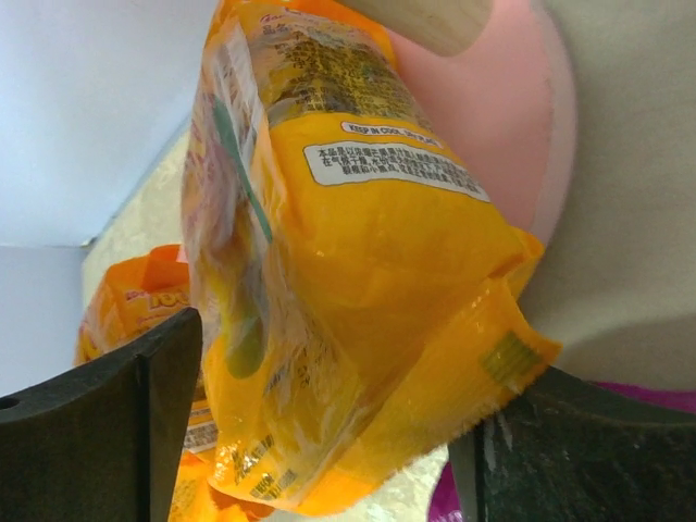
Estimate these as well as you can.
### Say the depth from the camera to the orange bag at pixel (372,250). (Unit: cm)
The orange bag at pixel (372,250) lies at roughly 9.3 centimetres from the camera.

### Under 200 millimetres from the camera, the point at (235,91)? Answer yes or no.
yes

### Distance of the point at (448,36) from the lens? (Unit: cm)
The estimated depth of the point at (448,36) from the camera is 16.5 centimetres.

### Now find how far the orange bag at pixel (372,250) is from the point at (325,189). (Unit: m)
The direct distance between the point at (325,189) and the orange bag at pixel (372,250) works out to 0.018 metres.

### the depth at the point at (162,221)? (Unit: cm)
From the lens, the point at (162,221) is about 44.7 centimetres away.

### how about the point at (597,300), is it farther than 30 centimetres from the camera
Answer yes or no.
no

